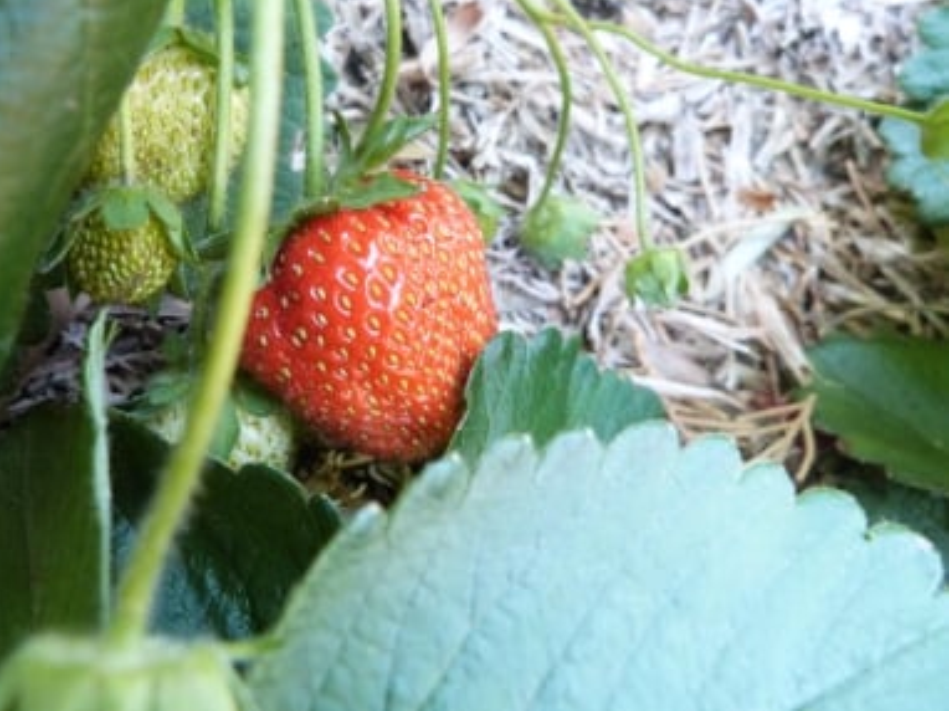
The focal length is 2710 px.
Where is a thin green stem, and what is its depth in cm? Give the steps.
Position in the image: (761, 78)
Opposite edges: (590, 26), (920, 123)
Size in pixels = √((920 − 590)² + (123 − 26)²) = 344 px
Physical size ≈ 5.0 cm
Distance = focal length × physical size / size in pixels = 2710 × 5.0 / 344 = 39.4 cm
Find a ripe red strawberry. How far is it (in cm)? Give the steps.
Position in the image: (376, 321)
Opposite edges: (324, 441), (435, 182)
Size in pixels = √((435 − 324)² + (441 − 182)²) = 282 px
Physical size ≈ 3.9 cm
Distance = focal length × physical size / size in pixels = 2710 × 3.9 / 282 = 37.5 cm
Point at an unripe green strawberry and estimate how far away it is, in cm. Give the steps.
Position in the image: (170, 125)
Opposite edges: (135, 182), (209, 65)
Size in pixels = √((209 − 135)² + (182 − 65)²) = 138 px
Physical size ≈ 1.8 cm
Distance = focal length × physical size / size in pixels = 2710 × 1.8 / 138 = 35.3 cm
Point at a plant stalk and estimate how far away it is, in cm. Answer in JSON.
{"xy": [222, 75], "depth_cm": 34.2}
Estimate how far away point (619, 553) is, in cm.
30.7
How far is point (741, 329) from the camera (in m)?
0.444
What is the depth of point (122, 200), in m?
0.337
